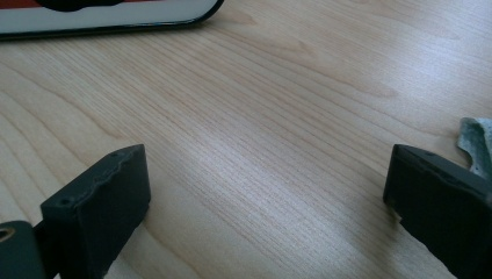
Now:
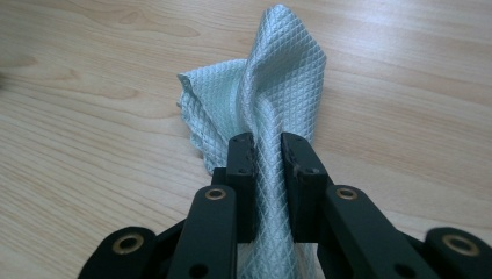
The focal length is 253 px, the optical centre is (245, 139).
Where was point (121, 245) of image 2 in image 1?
on the gripper
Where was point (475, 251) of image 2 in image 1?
on the gripper
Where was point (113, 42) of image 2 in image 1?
[346, 21]
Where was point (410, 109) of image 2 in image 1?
out of view
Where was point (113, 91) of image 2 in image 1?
[362, 82]
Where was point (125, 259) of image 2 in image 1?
on the gripper
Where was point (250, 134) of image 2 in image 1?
out of view
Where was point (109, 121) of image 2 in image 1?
[367, 120]
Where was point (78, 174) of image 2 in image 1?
[342, 182]
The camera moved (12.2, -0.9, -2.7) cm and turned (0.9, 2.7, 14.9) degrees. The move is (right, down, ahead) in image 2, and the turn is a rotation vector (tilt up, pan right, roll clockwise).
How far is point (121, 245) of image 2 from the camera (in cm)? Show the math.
Same point in image 1: it moves with the camera, so can't triangulate
Estimated depth ≈ 5.4 cm
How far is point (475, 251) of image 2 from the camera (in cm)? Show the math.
Same point in image 1: it moves with the camera, so can't triangulate
Estimated depth ≈ 5.1 cm
